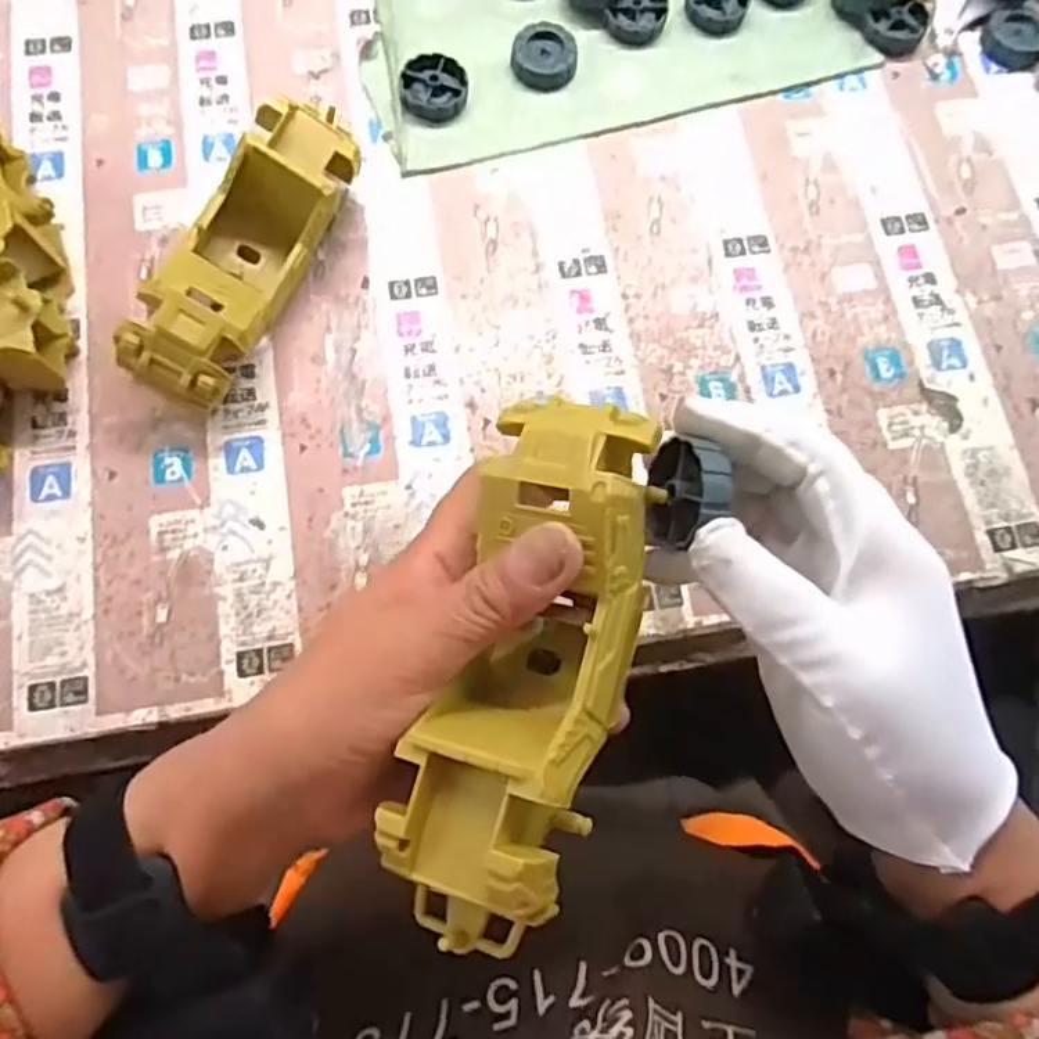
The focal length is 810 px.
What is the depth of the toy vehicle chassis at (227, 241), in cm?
40.9
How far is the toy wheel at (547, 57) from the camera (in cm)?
47.4
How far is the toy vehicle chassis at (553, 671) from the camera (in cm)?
25.6
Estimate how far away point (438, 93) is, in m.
0.46
